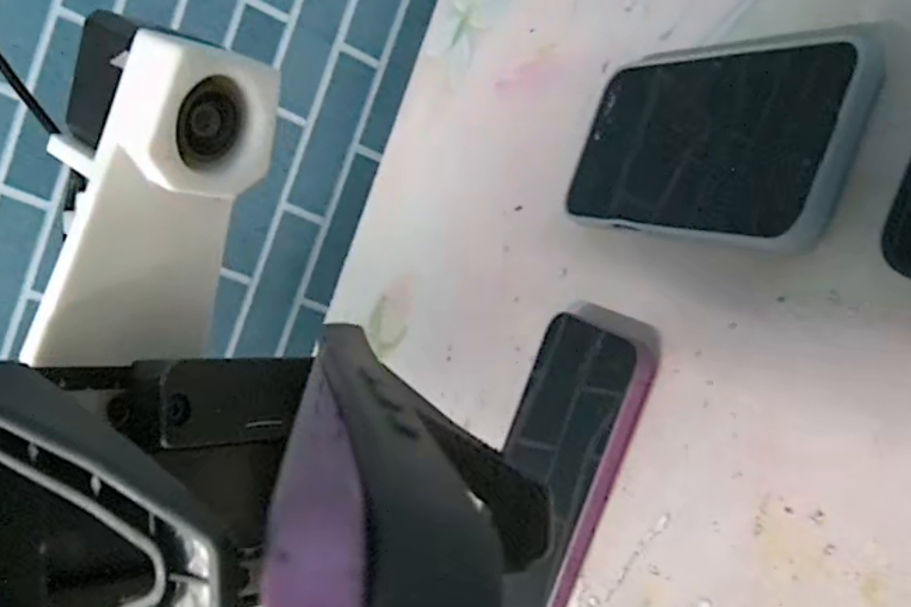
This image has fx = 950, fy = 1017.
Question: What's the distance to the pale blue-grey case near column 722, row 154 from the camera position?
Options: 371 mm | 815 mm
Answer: 371 mm

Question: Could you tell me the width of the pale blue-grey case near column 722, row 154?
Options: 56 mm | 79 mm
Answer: 79 mm

